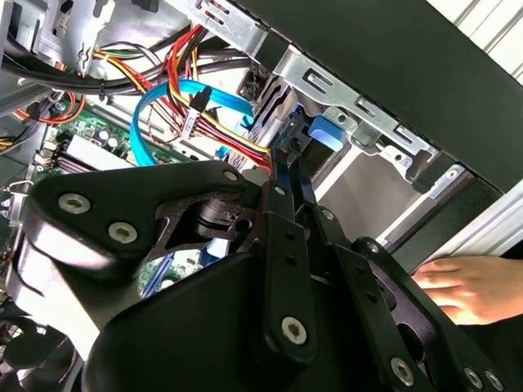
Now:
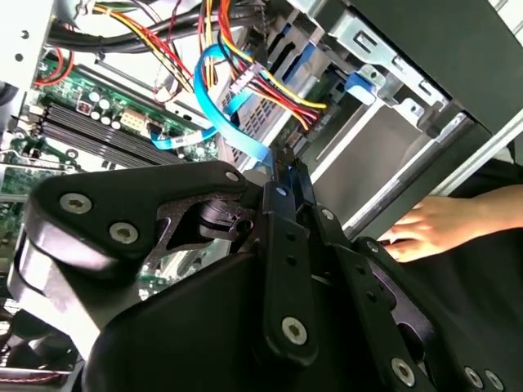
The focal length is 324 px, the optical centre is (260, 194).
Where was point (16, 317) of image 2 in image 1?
[12, 343]
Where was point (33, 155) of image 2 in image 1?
hidden
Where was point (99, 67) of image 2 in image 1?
[112, 108]
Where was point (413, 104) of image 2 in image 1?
[396, 153]
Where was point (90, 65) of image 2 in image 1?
[104, 106]
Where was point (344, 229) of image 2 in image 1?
hidden
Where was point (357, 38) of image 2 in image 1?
[307, 77]
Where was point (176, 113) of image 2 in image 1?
[183, 153]
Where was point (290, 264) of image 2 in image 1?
on the gripper
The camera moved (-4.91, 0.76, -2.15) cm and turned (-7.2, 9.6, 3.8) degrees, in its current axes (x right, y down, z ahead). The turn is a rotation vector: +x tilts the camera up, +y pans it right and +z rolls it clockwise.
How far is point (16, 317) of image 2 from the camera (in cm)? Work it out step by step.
Same point in image 1: (12, 343)
Lens distortion: small
With the camera's turn undone = (12, 343) rotated by (7.2, -9.6, -3.8) degrees = (-58, 334)
Disparity in x = -58 - 16 = -74 px
Pixels from centre = -58 - 260 = -318 px
Depth = (focal length * move right - pixels from centre * move ahead) / disparity = (324 * (-4.91) - (-318) * (-2.15)) / (-74) = (-1590.84 - 683.7) / (-74) = -2274.54 / (-74) = 30.7 cm
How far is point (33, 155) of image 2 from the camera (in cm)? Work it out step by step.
Same point in image 1: hidden, so can't triangulate
Depth ~ 29.8 cm
